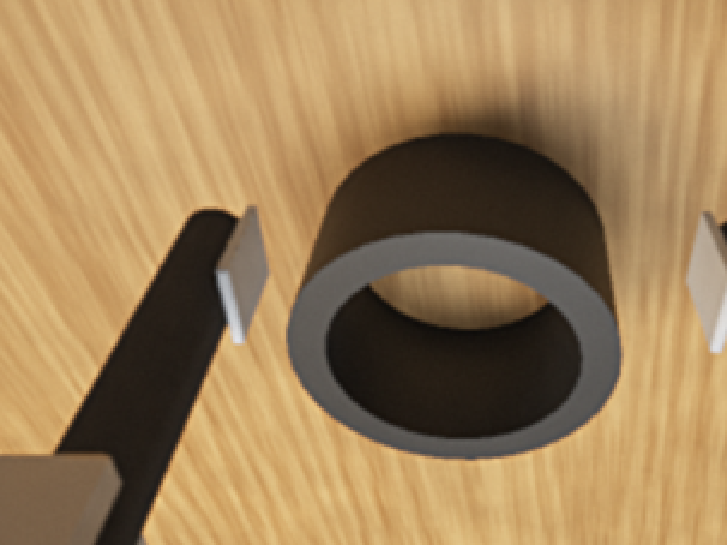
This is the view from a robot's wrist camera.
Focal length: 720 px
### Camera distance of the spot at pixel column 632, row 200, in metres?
0.223

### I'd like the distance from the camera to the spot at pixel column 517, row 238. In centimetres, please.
18.4

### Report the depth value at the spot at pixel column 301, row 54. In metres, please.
0.208

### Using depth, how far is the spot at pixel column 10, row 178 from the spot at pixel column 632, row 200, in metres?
0.209

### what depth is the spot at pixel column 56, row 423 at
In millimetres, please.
361

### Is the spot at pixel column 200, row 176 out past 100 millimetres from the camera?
yes

